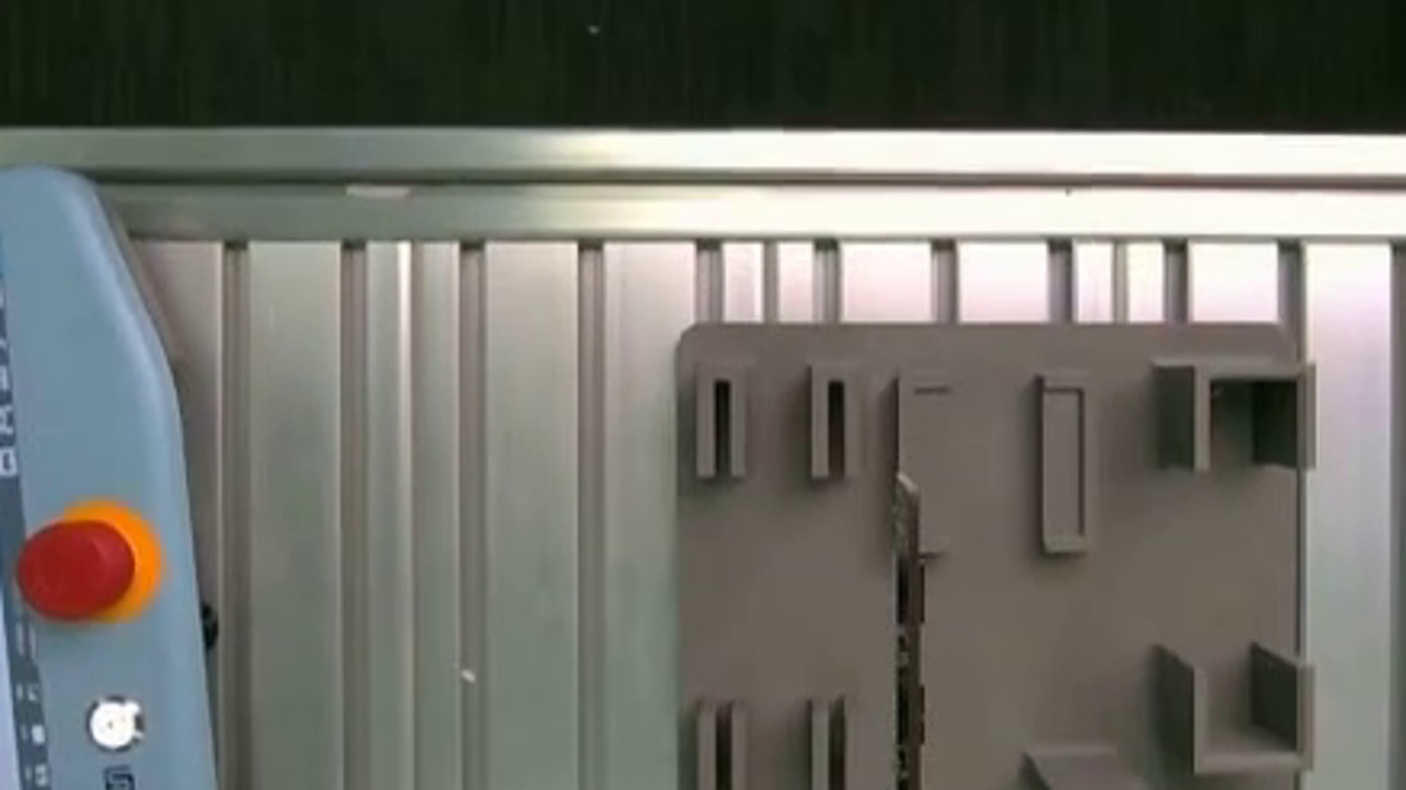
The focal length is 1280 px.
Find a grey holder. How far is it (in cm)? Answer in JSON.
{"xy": [1102, 467], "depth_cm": 42.5}
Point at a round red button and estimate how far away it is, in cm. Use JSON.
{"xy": [75, 570], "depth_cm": 36.4}
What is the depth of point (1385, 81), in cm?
125.1
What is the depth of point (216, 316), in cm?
42.1
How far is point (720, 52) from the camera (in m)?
1.219
